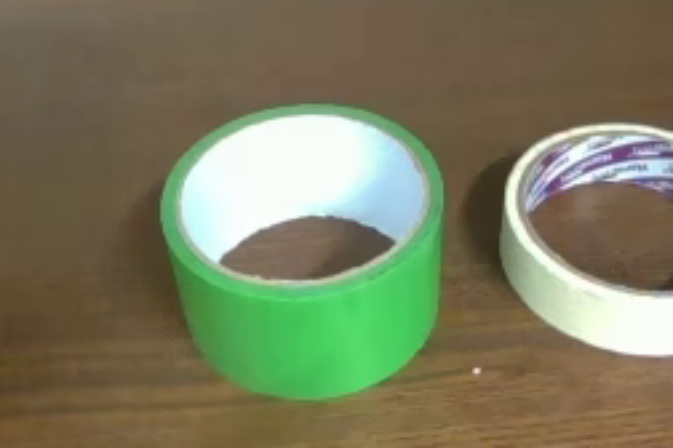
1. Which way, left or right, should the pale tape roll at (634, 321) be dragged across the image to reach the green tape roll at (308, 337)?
left
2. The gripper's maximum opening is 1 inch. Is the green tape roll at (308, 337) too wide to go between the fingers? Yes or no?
Yes
